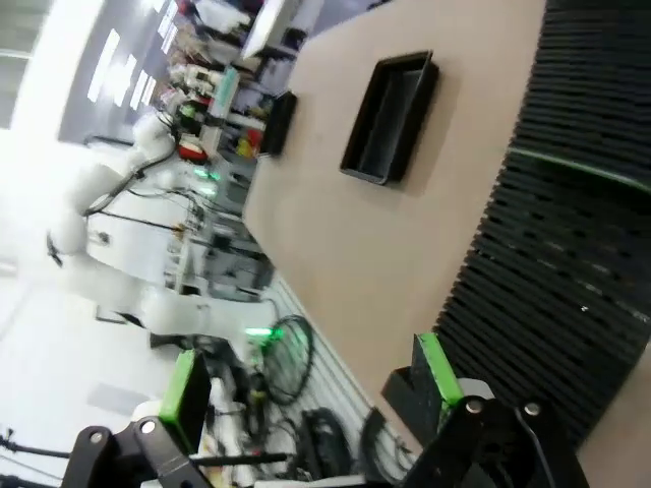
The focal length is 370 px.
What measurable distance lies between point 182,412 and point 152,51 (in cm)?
727.8

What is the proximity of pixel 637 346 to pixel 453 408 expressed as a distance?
7.17 inches

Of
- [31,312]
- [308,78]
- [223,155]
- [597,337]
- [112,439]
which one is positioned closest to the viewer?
[112,439]

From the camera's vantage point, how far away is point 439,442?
0.08 metres

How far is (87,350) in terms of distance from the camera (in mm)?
3101

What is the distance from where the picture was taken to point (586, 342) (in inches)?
8.11

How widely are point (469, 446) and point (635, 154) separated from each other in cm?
24.4

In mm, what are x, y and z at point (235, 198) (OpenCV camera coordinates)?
(-691, -412, 2696)

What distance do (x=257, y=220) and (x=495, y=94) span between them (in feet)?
2.35

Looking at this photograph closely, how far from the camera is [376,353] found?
0.43m

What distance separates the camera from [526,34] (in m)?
0.31

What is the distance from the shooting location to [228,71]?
2302 mm

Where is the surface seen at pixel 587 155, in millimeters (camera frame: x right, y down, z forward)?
(199, -75, 225)

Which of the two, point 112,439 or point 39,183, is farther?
point 39,183

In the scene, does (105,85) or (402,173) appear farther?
(105,85)

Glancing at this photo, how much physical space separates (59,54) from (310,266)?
4204 millimetres

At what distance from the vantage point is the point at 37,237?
3.37 m

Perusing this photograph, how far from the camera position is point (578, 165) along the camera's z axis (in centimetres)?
22.4

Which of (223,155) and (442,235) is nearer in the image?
(442,235)

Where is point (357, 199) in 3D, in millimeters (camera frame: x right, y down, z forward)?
(46, -81, 550)

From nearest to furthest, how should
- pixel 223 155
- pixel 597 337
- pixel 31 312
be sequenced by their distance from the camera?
1. pixel 597 337
2. pixel 223 155
3. pixel 31 312

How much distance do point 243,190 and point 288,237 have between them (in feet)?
7.18

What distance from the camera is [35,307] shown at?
316.3cm
